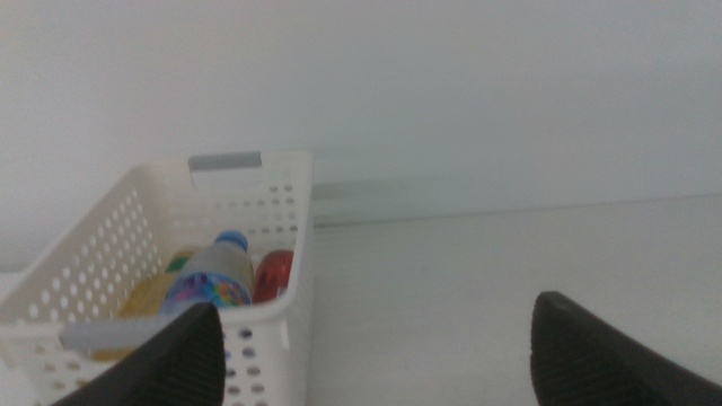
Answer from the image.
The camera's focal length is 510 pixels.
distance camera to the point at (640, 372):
8.0cm
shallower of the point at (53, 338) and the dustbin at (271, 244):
the point at (53, 338)
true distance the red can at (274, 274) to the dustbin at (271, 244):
8.5cm
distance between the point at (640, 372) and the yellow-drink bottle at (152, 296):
47.8cm
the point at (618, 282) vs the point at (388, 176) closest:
the point at (618, 282)
